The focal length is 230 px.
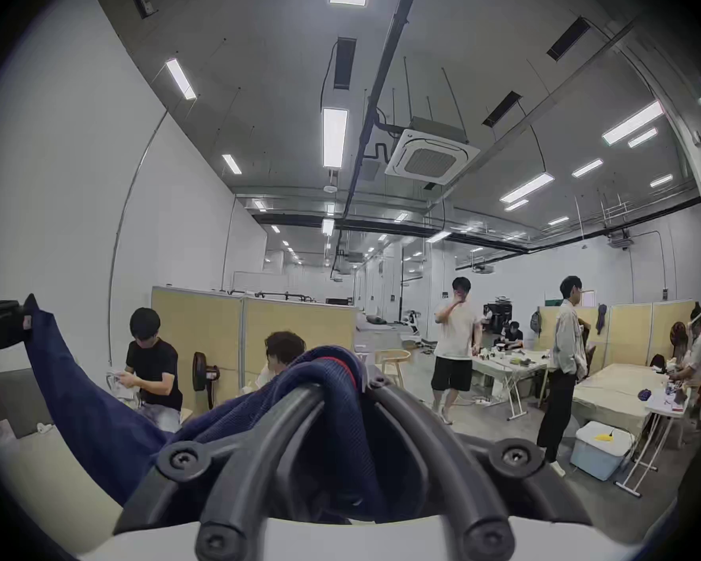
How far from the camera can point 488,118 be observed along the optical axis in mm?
3373

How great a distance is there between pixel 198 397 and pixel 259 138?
18.877ft

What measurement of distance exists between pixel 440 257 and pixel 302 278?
15.480 ft

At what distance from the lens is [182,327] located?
5.502 feet

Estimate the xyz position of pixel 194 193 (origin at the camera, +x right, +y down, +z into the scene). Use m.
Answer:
(-1.968, -1.083, 2.259)

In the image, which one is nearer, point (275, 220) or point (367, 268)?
point (275, 220)

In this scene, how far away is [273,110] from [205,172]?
2649 mm

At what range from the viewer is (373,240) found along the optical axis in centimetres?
743.2

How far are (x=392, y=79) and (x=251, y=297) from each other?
4196 millimetres

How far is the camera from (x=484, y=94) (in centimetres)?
277.4

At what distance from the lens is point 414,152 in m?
2.494

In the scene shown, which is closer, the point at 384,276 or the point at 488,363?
the point at 488,363

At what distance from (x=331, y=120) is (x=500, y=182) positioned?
5513 mm

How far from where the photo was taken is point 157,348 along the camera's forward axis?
1096 millimetres

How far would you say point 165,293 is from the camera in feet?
5.468

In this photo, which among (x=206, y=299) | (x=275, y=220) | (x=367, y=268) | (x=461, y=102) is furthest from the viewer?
(x=367, y=268)

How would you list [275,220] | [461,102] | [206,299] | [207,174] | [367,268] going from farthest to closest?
[367,268]
[275,220]
[461,102]
[207,174]
[206,299]

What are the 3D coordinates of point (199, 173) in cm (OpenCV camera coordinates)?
(-195.5, -136.5, 226.6)

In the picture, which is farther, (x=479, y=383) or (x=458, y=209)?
(x=458, y=209)

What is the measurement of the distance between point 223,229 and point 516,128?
5157mm

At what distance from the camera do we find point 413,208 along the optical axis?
22.016 ft

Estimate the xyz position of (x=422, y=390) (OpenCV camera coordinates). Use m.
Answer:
(1.216, 1.861, 3.419)

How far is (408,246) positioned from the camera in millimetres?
7793
